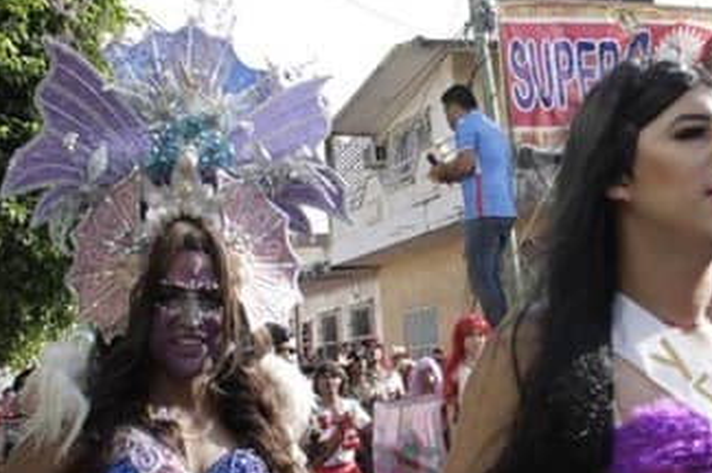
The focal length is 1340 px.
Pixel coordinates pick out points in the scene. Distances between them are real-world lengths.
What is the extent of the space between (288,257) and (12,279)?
586cm

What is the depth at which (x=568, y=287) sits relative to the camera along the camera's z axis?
2030 millimetres

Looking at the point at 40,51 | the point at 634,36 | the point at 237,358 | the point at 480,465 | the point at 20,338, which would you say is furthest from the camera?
the point at 20,338

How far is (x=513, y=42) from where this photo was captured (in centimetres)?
1755

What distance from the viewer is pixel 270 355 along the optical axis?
3045 mm

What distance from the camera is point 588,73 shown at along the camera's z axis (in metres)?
17.2

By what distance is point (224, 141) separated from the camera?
11.1 ft

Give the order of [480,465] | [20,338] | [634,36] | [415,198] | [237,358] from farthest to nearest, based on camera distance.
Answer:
[415,198] > [20,338] > [237,358] > [634,36] > [480,465]

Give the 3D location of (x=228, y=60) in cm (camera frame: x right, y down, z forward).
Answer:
(-32, -45, 358)

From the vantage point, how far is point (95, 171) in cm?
335

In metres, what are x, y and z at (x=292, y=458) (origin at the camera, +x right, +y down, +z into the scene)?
(-0.14, 0.48, 2.92)

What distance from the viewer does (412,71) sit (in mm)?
23554

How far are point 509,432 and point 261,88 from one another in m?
1.90

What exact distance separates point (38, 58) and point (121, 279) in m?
5.71

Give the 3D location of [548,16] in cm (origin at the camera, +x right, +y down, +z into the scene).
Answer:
(252, -287, 1758)

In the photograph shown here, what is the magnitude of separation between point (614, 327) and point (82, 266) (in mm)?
1588

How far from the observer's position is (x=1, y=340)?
33.8 ft

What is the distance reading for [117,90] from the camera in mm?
3405

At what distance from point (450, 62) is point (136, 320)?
19836mm

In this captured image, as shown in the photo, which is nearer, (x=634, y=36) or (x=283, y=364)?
(x=634, y=36)

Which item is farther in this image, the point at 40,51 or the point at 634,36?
the point at 40,51

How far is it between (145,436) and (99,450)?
0.10 metres

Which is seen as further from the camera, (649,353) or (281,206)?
(281,206)
